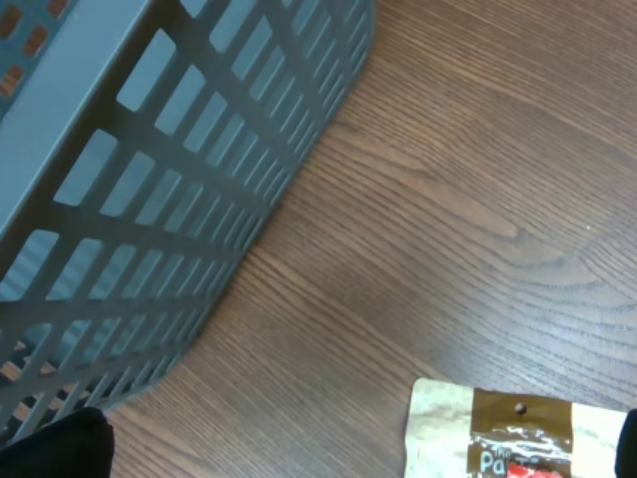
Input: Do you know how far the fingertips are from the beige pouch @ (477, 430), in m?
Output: The straight-line distance between the gripper tips and the beige pouch @ (477, 430) is 0.272 m.
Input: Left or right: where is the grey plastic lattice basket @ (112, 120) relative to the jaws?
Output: To reach the grey plastic lattice basket @ (112, 120), the hand has to go left.
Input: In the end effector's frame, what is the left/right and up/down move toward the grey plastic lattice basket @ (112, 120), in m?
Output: In the gripper frame, pointing the fingers straight at the grey plastic lattice basket @ (112, 120) calls for a shift of 0.074 m left and 0.049 m up.
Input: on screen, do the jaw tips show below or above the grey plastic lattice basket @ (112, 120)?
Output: The jaw tips appear below the grey plastic lattice basket @ (112, 120) in the image.
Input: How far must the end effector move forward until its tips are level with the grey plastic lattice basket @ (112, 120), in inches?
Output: Along the tool axis, the grey plastic lattice basket @ (112, 120) sits beyond the tool tip by 3.0 in.
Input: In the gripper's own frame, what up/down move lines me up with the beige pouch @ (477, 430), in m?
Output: For the arm to point straight at the beige pouch @ (477, 430), its up/down shift in the gripper's frame is 0.182 m down.
